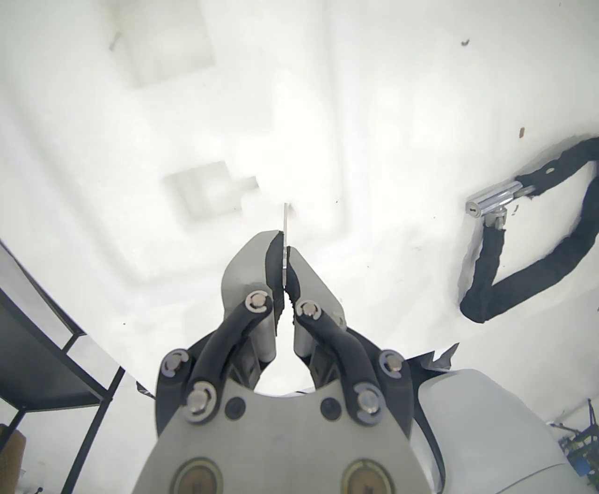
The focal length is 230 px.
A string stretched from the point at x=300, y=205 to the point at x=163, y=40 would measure 6 inches.
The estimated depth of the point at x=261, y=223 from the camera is 8 inches.
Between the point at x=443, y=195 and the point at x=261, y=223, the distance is 7 inches.
